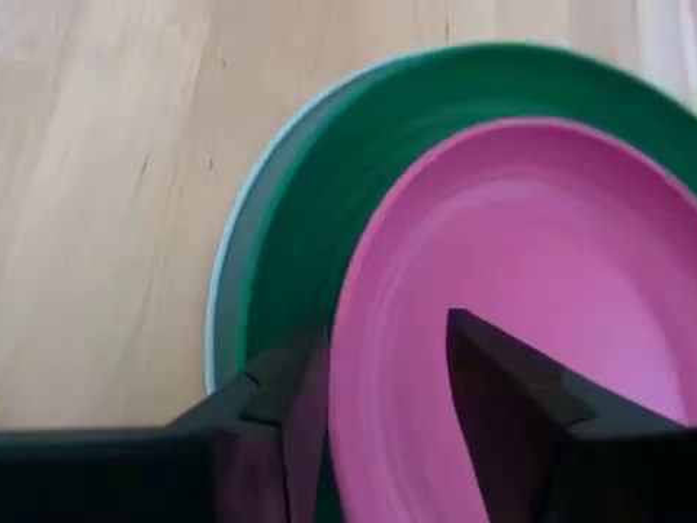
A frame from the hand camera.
Identify whichever of the surface at <613, 372> and the surface at <266, 114> lies farther from the camera.
the surface at <266, 114>
Which one is more distant from the lens: the surface at <445, 32> or the surface at <29, 96>?
the surface at <445, 32>
What is the distance between the camera and the surface at <193, 108>?
18.9 cm
How far apart are the surface at <266, 114> and the surface at <193, 108> in real space, point to point?
2.9 cm
At what distance from the camera does the surface at <642, 318> appear?
17.9 cm
How far away from the viewer does the surface at <144, 53> sit?
19.0 cm
Measure how far the surface at <642, 318> and the surface at <29, 96> are from each other.
24.5 cm
